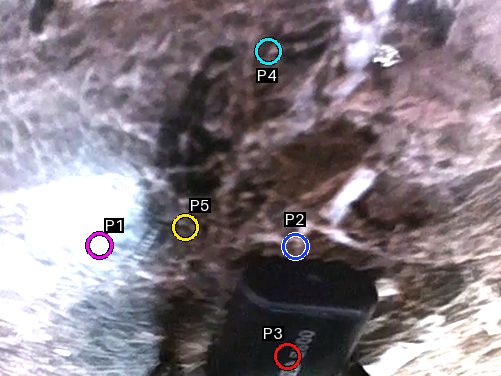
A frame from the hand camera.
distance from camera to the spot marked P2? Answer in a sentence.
The range from the camera to the spot marked P2 is 2.8 inches.
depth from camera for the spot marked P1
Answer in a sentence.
The distance between the lens and the spot marked P1 is 2.8 inches.
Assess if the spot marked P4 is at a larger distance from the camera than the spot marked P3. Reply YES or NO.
NO.
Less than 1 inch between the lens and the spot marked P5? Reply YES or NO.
NO.
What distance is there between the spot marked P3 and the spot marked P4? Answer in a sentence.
The vector from the spot marked P3 to the spot marked P4 has a length of 2.2 inches.
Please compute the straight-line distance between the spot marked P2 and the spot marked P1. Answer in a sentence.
The real-world distance between the spot marked P2 and the spot marked P1 is approximately 1.3 inches.
